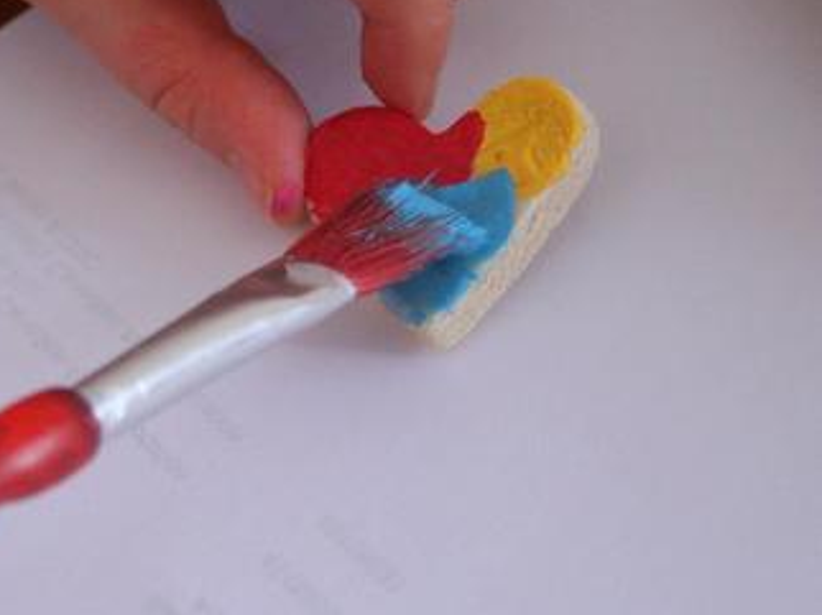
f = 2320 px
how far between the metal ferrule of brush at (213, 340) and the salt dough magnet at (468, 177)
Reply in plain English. 5.7 cm
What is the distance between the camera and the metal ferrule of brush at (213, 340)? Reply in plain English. Around 28.5 cm.
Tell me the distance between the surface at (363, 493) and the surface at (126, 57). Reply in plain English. About 7.6 cm, straight-line.
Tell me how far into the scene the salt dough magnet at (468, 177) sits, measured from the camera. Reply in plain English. Looks like 32.5 cm.
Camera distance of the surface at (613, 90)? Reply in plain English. Close to 34.2 cm.
